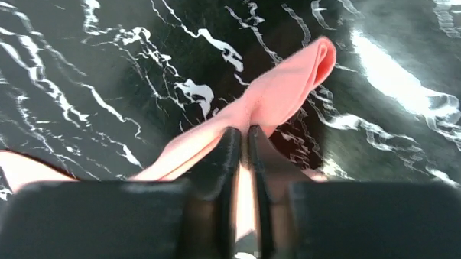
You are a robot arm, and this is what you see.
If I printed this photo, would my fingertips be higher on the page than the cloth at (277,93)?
No.
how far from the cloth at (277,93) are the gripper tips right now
4.3 centimetres.
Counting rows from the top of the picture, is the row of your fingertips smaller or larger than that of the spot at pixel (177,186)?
Smaller.
